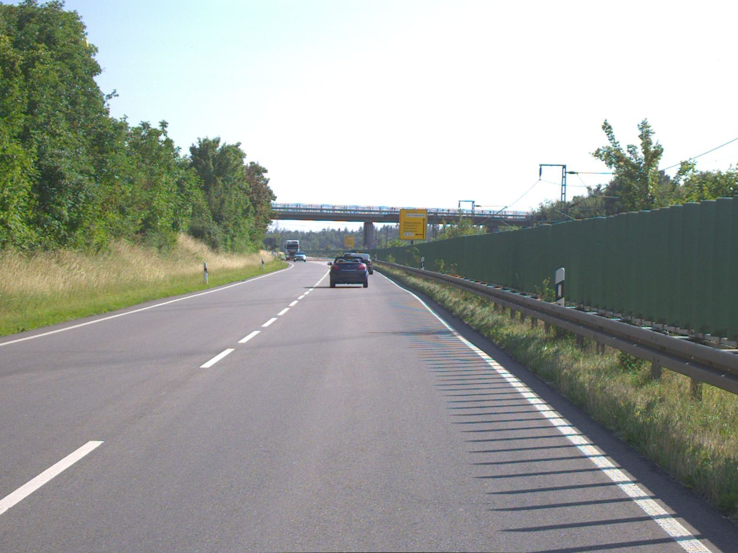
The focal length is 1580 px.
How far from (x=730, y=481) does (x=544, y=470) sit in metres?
1.73

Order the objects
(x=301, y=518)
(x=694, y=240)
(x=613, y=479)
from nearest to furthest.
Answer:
(x=301, y=518)
(x=613, y=479)
(x=694, y=240)

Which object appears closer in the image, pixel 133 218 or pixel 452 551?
pixel 452 551

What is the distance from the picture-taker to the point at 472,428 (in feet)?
44.1

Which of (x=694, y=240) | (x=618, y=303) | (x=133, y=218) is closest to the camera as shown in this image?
(x=694, y=240)

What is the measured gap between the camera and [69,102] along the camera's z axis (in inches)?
2080

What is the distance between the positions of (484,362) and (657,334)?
253 inches

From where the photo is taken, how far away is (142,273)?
192 ft

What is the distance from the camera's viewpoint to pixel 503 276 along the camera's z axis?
37967 millimetres

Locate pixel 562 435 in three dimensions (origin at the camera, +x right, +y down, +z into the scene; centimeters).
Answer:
(161, 131, 1309)

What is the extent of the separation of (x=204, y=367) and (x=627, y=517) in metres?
11.6

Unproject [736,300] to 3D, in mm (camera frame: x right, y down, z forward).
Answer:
(3150, 203, 13501)

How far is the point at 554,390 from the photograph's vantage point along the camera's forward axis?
17377 millimetres

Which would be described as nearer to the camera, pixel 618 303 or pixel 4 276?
pixel 618 303

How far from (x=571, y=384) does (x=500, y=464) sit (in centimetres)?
659

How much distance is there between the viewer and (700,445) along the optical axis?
11507mm

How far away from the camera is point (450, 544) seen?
27.1 ft

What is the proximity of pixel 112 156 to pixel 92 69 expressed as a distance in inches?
158

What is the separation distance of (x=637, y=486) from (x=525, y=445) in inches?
88.1

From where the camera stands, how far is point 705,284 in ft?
48.6

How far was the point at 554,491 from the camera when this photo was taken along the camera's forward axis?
10111mm

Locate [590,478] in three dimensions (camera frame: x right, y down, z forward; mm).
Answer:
(1490, 1353, 10635)

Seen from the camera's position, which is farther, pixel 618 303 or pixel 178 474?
pixel 618 303
